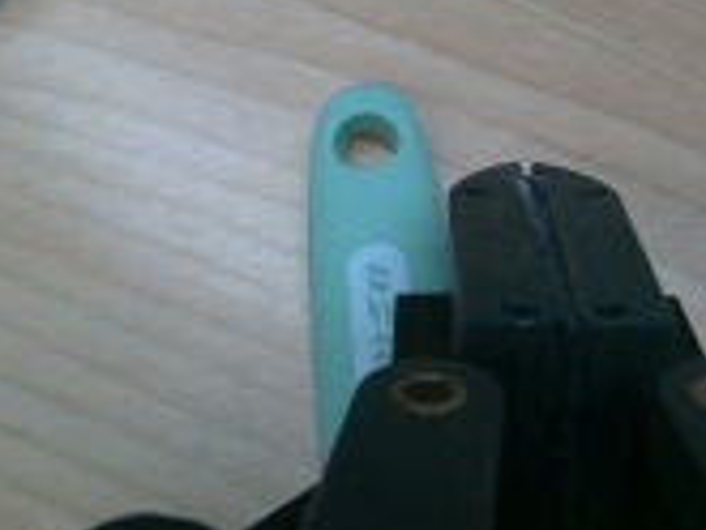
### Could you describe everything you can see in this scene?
A mint-green handle with a round hole near its rounded end lies on a pale, wood-grained surface. It has a light oval label with a leaf-like pattern, and the black jaws of a gripper cover part of it from the lower right. The picture is a little blurry.

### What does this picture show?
It shows a black gripper with its jaws closed or nearly closed, in front of a mint-green handle lying on a light wood-grained surface.

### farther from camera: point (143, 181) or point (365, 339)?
point (143, 181)

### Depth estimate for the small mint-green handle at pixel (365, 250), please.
92 millimetres

